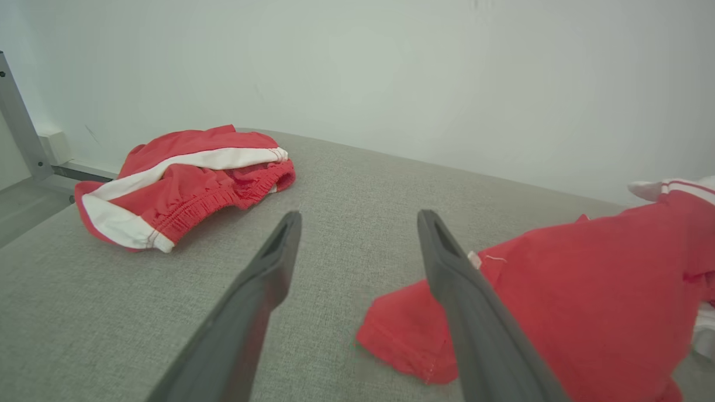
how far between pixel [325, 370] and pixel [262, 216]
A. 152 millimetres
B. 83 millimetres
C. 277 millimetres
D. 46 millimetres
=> A. 152 millimetres
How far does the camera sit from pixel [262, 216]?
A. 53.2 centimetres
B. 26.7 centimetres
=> B. 26.7 centimetres
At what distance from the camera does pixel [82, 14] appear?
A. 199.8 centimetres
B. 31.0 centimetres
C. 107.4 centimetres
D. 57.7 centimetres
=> D. 57.7 centimetres
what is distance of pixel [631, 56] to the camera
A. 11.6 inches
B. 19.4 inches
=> B. 19.4 inches
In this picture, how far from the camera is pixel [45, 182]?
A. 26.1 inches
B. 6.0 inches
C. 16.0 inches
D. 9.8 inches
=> A. 26.1 inches
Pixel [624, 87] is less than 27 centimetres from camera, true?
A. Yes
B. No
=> B. No
